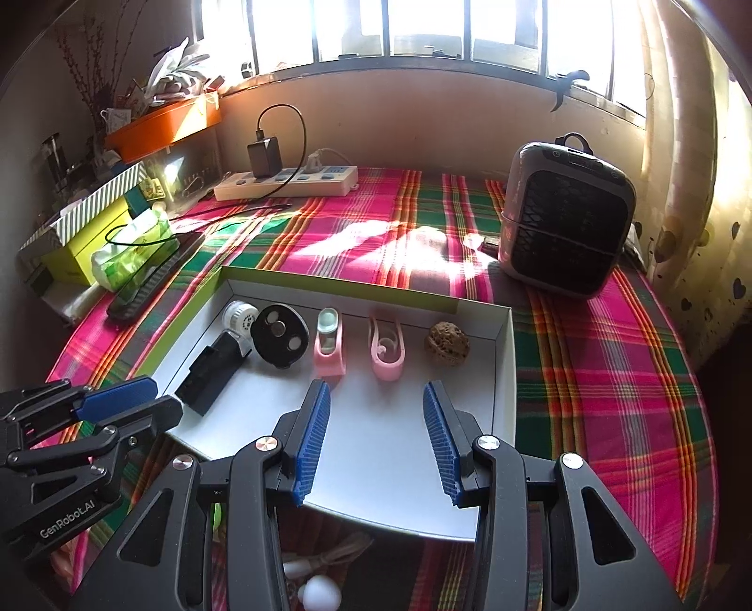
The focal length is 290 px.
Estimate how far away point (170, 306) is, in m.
0.255
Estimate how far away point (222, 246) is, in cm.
32.7
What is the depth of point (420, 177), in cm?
45.1
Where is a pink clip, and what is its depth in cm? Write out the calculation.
Location: (387, 348)
Edges: (370, 348), (404, 348)
Span in the image = 404 − 370 = 34 px
Actual span ≈ 2.2 cm
Distance = focal length × actual span / span in the image = 290 × 2.2 / 34 = 18.8 cm
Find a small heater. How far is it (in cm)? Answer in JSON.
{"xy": [567, 213], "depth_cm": 18.2}
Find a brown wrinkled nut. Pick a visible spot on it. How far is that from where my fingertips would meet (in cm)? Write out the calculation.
Where the fingertips would meet: at (376, 395), depth ≈ 12.9 cm
Brown wrinkled nut: at (447, 344), depth ≈ 17.8 cm
Forward = object depth − fingertip depth = 17.8 − 12.9 = 4.9 cm
Right of the fingertips ≈ 4.5 cm
Down from the fingertips ≈ -1.8 cm
Distance = √(forward² + right² + down²) = √(4.9² + 4.5² + (-1.8)²) = 6.9 cm
